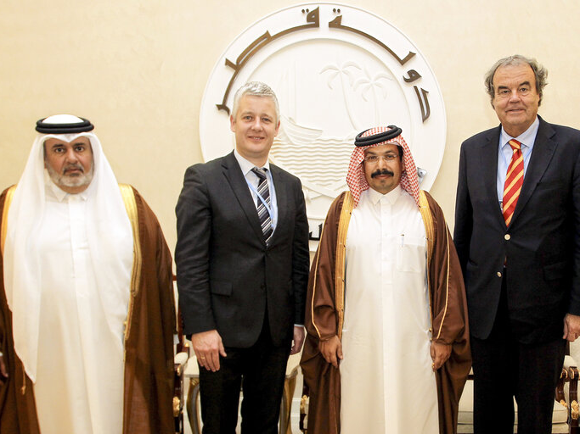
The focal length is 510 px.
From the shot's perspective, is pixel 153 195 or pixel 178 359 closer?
pixel 178 359

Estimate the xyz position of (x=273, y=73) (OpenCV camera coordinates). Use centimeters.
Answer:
(-12, -99, 354)

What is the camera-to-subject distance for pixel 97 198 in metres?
2.26

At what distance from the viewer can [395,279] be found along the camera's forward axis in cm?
228

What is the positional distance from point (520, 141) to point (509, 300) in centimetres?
70

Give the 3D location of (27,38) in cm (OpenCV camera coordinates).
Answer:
(-184, -126, 359)

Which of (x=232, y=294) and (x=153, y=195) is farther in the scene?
(x=153, y=195)

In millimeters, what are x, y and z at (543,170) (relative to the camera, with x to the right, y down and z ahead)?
(1078, -197, 2188)

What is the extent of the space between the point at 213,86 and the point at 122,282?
1.74 meters

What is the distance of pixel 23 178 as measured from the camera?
224cm

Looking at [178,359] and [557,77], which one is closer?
[178,359]

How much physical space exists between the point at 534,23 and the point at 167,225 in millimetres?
2910

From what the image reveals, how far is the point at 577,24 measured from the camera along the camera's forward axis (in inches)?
139

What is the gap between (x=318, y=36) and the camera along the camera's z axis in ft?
11.5

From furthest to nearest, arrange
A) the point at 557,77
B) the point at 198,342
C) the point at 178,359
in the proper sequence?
1. the point at 557,77
2. the point at 178,359
3. the point at 198,342

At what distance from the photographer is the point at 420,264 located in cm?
230

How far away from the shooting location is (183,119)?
3602 millimetres

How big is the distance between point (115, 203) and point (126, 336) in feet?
1.93

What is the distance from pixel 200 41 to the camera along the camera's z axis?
3558mm

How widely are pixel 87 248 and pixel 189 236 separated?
0.47 m

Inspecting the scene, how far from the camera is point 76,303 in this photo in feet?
7.27

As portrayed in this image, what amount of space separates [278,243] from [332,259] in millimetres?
279

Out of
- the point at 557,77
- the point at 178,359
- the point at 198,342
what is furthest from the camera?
the point at 557,77
